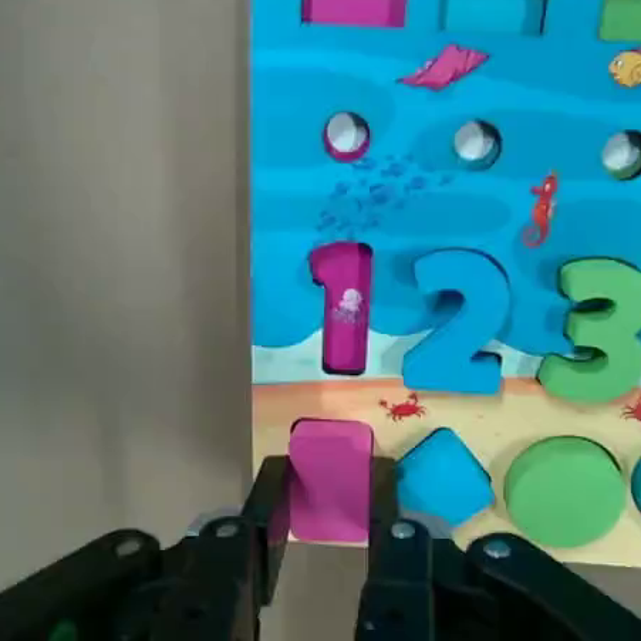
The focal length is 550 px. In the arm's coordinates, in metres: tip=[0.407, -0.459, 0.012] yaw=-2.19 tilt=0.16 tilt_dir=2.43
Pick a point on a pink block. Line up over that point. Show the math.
Pink block: pixel (330, 479)
Where the gripper would land: (331, 486)
Error right in the picture ≈ 0.000 m
Error up in the picture ≈ 0.010 m
Picture right, in the arm's axes = (cos(yaw), sin(yaw)) = (cos(-2.19), sin(-2.19)) = (-0.580, -0.814)
Picture up, in the arm's axes = (-sin(yaw), cos(yaw)) = (0.814, -0.580)
Move = error right × picture right + error up × picture up = 0.000 × (-0.580, -0.814) + 0.010 × (0.814, -0.580) = (0.008, -0.006) m
New position = tip + move = (0.407, -0.459) + (0.008, -0.006) = (0.415, -0.465) m
Length of the move = √(0.008² + (-0.006)²) = 0.010 m
Already lined up (within 0.02 m)? 0.010 < 0.02, so yes
